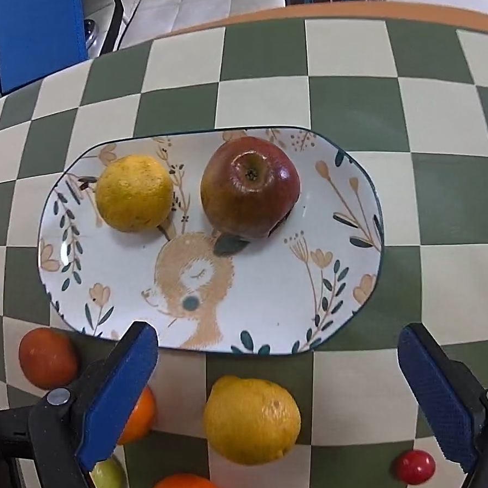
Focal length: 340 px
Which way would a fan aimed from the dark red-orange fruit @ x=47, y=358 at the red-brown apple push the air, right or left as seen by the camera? right
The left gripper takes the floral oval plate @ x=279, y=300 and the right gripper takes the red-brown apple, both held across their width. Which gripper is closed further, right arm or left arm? right arm
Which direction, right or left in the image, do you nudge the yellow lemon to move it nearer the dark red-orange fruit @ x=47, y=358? left
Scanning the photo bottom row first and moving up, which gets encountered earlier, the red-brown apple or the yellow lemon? the yellow lemon
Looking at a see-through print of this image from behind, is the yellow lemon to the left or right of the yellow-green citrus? left
